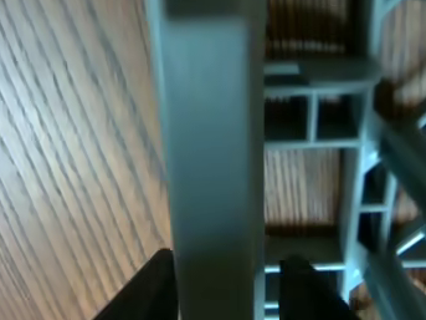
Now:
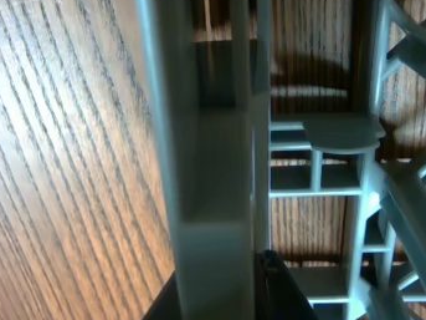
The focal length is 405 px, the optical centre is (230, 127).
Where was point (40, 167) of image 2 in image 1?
[54, 228]
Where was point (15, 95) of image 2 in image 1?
[29, 161]
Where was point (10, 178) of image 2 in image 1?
[24, 239]
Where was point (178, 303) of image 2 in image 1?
on the gripper
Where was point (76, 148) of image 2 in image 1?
[90, 208]
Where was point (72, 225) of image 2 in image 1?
[87, 281]
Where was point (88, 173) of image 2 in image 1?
[103, 231]
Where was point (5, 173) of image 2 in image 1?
[19, 235]
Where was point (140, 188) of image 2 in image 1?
[155, 243]
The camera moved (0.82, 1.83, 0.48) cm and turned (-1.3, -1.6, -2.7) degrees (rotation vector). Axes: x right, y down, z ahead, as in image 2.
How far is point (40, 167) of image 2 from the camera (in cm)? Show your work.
Match in image 1: (54, 228)
Lens distortion: small
With the camera's turn undone = (54, 228) rotated by (1.3, 1.6, 2.7) degrees = (64, 209)
Shift in y = 209 - 167 = 42 px
Pixels from centre = 209 - 127 = 82 px
Depth = (focal length * move down - pixels from centre * move ahead) / shift = (405 * 1.83 - 82 * 0.48) / 42 = (741.15 - 39.36) / 42 = 701.79 / 42 = 16.7 cm
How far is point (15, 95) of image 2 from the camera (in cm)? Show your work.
Match in image 1: (29, 161)
Lens distortion: small
With the camera's turn undone = (29, 161) rotated by (1.3, 1.6, 2.7) degrees = (42, 142)
Shift in y = 142 - 95 = 47 px
Pixels from centre = 142 - 127 = 15 px
Depth = (focal length * move down - pixels from centre * move ahead) / shift = (405 * 1.83 - 15 * 0.48) / 47 = (741.15 - 7.2) / 47 = 733.95 / 47 = 15.6 cm
